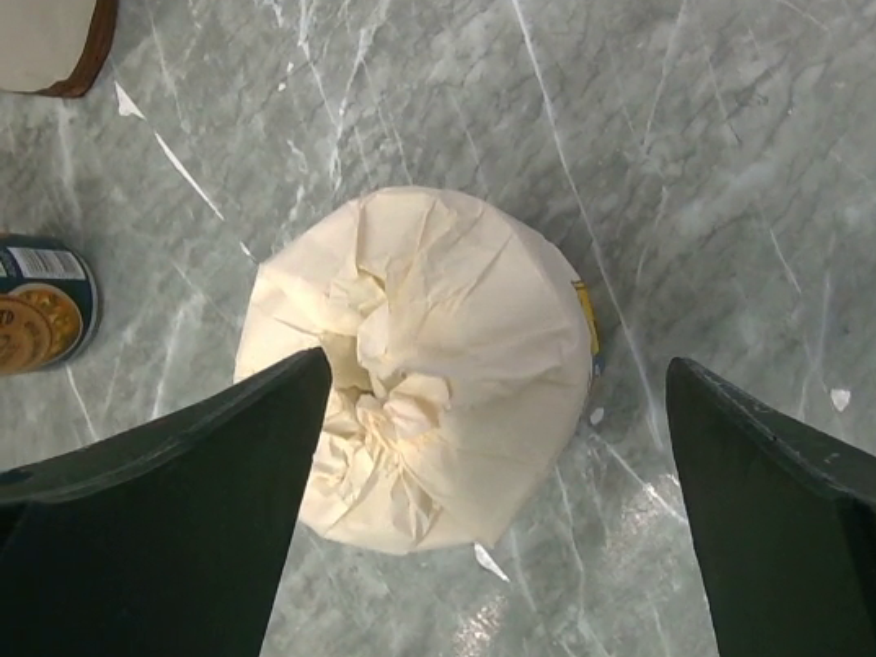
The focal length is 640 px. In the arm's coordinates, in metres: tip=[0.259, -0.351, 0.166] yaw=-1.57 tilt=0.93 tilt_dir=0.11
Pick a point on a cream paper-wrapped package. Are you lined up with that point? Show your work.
Cream paper-wrapped package: pixel (444, 312)
Where the gripper would land if lowered straight down: (514, 360)
Error right in the picture ≈ -0.020 m
Error up in the picture ≈ 0.013 m
Picture right, in the arm's axes = (cos(yaw), sin(yaw)) = (cos(-1.57), sin(-1.57)) = (0.001, -1.000)
Picture up, in the arm's axes = (-sin(yaw), cos(yaw)) = (1.000, 0.001)
Move = error right × picture right + error up × picture up = -0.020 × (0.001, -1.000) + 0.013 × (1.000, 0.001) = (0.013, 0.020) m
Target = tip + move = (0.259, -0.351) + (0.013, 0.020) = (0.272, -0.331) m
Distance to move = √(0.013² + 0.020²) = 0.024 m
Lined up (within 0.02 m)? 0.024 ≥ 0.02, so no
